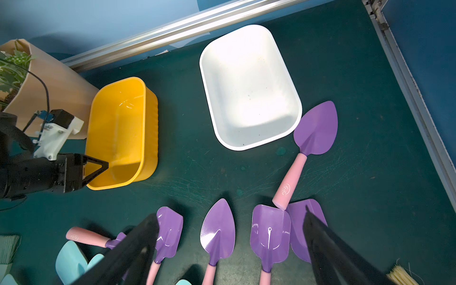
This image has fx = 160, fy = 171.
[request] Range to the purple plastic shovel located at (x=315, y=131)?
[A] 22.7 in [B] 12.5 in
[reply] [B]
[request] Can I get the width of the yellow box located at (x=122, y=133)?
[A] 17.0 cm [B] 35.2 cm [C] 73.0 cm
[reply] [A]
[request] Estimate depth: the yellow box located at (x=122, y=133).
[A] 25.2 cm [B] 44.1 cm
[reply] [B]
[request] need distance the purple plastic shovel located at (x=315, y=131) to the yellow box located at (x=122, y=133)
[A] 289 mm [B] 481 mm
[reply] [B]
